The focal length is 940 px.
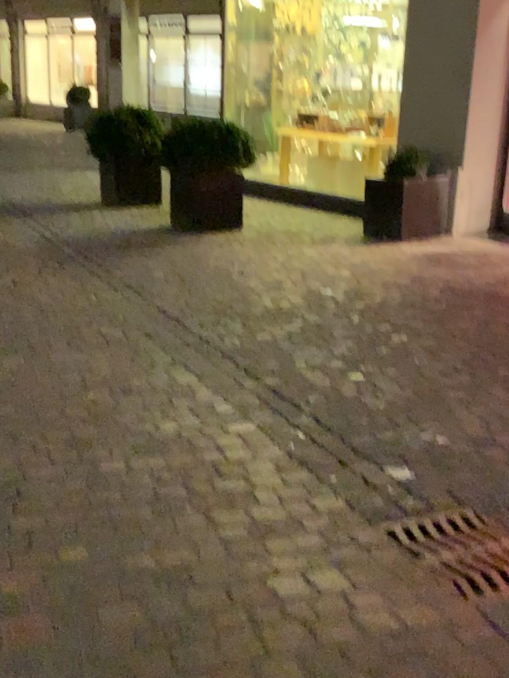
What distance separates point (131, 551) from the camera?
2.64 metres

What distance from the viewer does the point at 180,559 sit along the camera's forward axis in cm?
261

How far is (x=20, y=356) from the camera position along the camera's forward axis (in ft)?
14.1

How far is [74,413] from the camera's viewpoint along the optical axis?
3643mm

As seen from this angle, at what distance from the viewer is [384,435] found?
11.9 feet

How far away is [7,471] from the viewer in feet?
10.2

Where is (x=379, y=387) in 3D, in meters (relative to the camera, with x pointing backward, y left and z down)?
(-4.16, -0.56, 0.22)

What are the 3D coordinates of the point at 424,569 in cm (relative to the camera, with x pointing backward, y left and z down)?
(-264, -48, 65)

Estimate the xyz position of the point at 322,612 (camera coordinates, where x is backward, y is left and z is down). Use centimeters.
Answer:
(-238, -17, 70)

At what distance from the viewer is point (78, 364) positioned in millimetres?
4240

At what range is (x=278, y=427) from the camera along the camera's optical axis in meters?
3.66

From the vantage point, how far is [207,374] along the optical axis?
13.9ft
